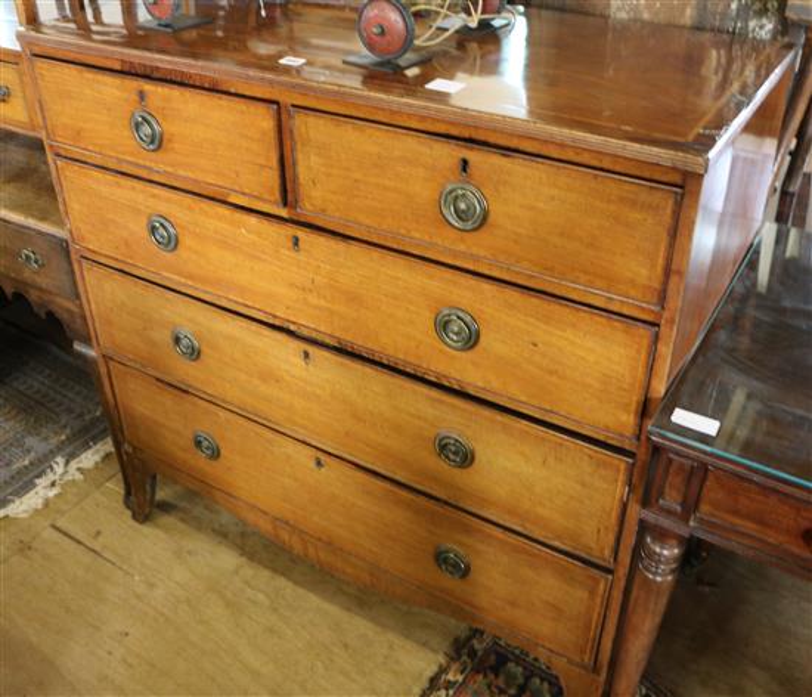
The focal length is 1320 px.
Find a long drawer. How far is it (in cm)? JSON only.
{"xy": [378, 303], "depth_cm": 188.9}
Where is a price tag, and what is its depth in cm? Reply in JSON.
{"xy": [696, 421], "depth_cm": 170.0}
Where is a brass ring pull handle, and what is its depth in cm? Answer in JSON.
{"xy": [464, 205], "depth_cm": 171.6}
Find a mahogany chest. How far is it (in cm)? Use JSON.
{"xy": [411, 287], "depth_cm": 183.8}
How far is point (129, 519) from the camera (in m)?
2.661
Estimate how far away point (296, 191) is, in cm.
187.3
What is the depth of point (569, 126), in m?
1.604
